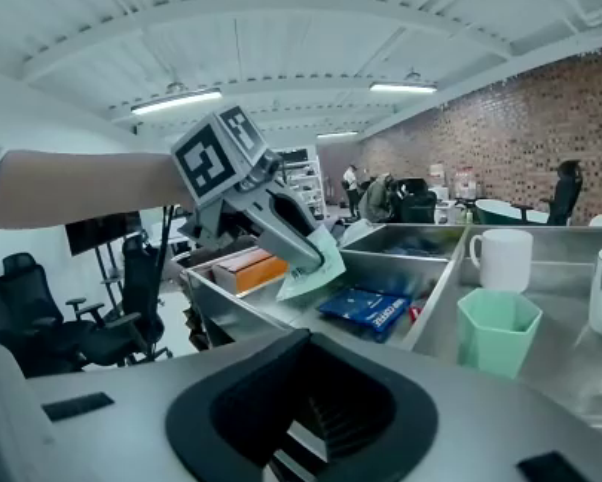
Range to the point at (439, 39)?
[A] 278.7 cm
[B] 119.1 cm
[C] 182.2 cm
[C] 182.2 cm

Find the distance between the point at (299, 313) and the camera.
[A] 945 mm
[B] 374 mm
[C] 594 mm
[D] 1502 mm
[B] 374 mm

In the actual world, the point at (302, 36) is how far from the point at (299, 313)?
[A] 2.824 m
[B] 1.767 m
[A] 2.824 m

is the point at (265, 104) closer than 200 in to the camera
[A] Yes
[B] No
[A] Yes

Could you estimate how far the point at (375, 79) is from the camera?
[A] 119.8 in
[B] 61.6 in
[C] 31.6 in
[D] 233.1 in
[A] 119.8 in

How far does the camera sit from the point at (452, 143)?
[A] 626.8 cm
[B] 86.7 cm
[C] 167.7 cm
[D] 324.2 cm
[D] 324.2 cm

